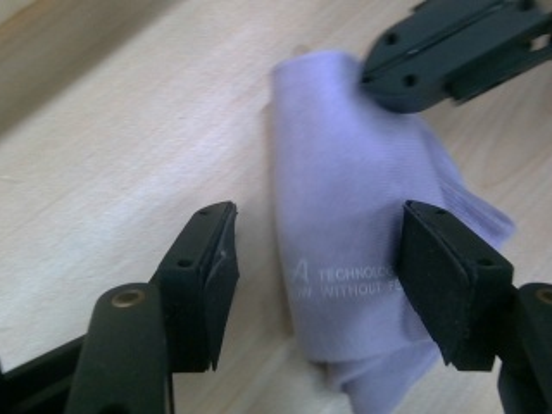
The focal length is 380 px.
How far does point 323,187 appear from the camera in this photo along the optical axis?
96 millimetres

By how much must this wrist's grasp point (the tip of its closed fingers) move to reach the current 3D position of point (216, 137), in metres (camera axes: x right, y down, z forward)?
(-0.031, -0.030, 0.009)

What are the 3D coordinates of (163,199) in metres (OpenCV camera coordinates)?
(-0.035, -0.002, 0.118)

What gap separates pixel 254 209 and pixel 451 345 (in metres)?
0.07

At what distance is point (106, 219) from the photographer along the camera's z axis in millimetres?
114

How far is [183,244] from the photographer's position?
75mm

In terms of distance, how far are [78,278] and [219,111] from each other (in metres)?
0.07

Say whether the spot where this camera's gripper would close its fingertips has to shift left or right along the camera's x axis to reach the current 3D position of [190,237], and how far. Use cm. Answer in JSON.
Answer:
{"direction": "left", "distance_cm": 2.9}

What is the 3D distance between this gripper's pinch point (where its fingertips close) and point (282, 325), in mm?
33

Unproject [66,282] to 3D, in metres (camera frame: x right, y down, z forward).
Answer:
(-0.061, 0.022, 0.110)

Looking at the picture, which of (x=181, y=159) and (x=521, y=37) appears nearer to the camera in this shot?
(x=521, y=37)

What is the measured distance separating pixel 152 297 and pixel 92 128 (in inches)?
2.91

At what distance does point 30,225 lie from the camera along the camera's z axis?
11.0cm

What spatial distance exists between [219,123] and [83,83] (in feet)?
0.14

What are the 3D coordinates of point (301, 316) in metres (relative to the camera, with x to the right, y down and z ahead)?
(0.006, 0.028, 0.096)

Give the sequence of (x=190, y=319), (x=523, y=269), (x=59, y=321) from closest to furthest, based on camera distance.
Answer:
(x=190, y=319) → (x=59, y=321) → (x=523, y=269)

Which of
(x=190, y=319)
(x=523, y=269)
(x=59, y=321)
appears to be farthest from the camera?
(x=523, y=269)

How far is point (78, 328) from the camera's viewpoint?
0.359 ft

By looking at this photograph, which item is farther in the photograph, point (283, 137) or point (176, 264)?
point (283, 137)

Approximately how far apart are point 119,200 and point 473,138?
127mm

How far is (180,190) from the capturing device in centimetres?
11.9

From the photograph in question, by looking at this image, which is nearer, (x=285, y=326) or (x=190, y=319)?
(x=190, y=319)

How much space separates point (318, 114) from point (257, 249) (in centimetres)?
4.6

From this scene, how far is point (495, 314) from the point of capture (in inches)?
2.62

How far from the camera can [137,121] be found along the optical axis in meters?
0.12

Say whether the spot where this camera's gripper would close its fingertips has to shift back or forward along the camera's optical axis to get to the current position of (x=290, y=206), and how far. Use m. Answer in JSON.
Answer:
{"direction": "back", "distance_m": 0.017}

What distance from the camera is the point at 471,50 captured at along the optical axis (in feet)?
0.27
